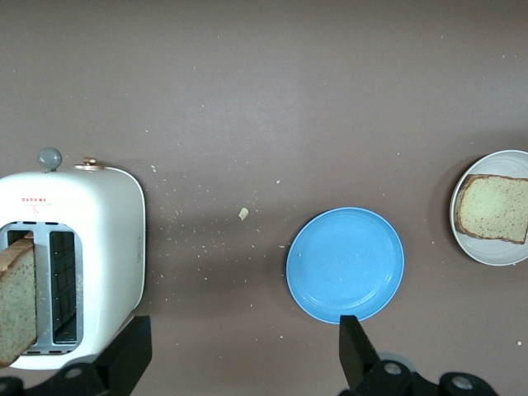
The estimated depth of the blue plate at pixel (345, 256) from the camera is 54 centimeters.
For the TCP to aim directly at the white toaster, the required in-plane correction is 19 centimeters to the left and 4 centimeters up.
The lateral shift required before the jaws line up with the blue plate is 14 centimeters to the right.
Measured along the approach axis, the fingertips are short of the white toaster by 18 centimeters.
